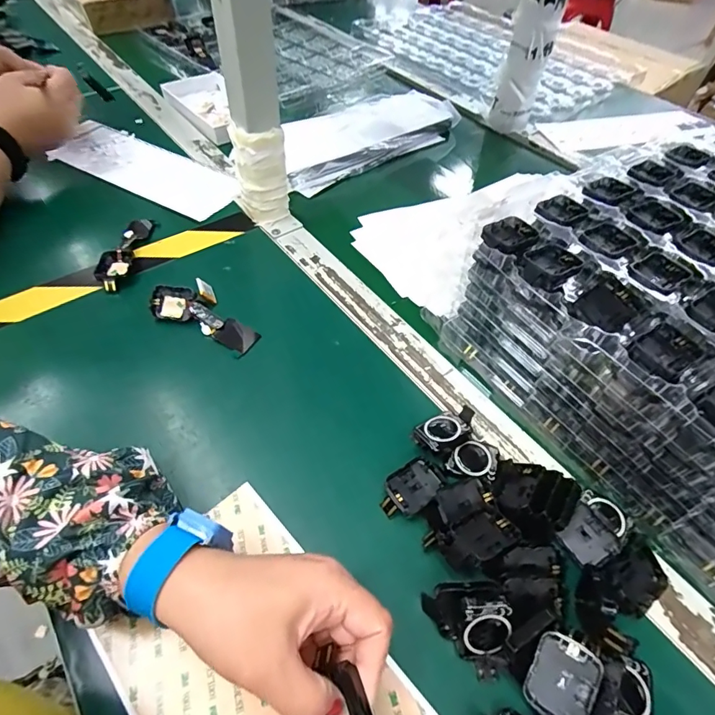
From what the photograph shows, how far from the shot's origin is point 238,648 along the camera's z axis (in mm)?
201

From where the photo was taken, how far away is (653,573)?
0.29 meters

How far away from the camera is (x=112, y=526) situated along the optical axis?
0.757 ft

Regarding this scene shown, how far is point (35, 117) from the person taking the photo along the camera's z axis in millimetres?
525

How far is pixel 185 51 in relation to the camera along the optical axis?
2.612 feet

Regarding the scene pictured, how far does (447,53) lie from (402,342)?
74.8cm

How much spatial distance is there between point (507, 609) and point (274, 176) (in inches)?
17.45

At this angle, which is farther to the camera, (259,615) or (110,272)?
(110,272)

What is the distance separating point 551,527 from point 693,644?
0.11m

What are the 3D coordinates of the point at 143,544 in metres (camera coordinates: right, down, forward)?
(-0.111, 0.097, 0.228)

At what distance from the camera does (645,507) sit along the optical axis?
30.8 centimetres

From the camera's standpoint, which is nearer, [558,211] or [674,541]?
[674,541]

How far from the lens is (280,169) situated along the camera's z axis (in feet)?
1.54

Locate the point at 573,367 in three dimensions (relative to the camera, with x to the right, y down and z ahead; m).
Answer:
(0.157, 0.007, 0.317)

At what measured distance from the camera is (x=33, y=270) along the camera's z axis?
56.1cm

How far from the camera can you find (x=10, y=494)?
240 millimetres

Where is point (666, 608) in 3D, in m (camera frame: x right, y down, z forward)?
(0.202, 0.164, 0.287)

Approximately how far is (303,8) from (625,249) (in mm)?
1062

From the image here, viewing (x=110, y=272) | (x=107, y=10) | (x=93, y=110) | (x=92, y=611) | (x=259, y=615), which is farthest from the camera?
(x=107, y=10)

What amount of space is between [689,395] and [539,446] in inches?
4.52

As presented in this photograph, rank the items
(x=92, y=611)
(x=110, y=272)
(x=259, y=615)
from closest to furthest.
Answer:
(x=259, y=615), (x=92, y=611), (x=110, y=272)

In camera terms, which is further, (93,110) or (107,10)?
(107,10)

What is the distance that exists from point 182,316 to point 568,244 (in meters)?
0.34
